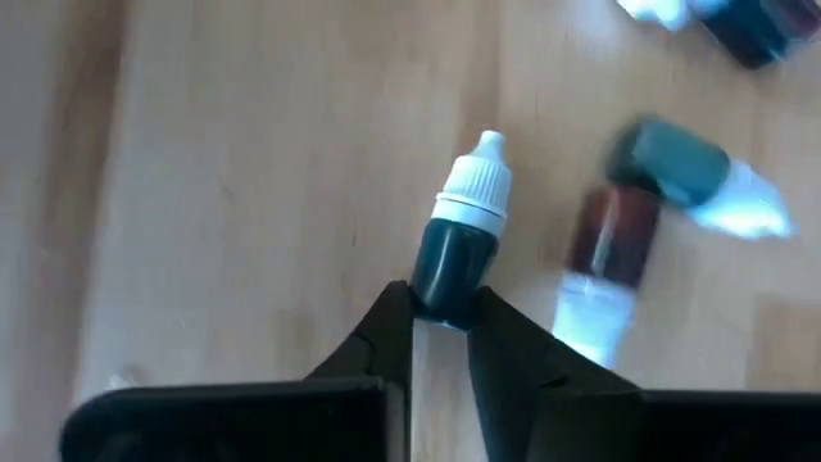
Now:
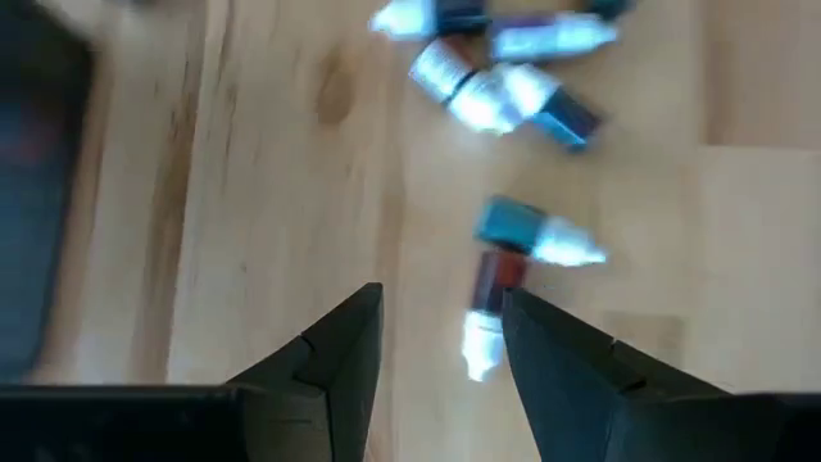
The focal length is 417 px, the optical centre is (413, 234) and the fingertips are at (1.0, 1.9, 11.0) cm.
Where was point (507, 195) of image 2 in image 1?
[666, 120]
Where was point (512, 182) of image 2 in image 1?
[658, 99]
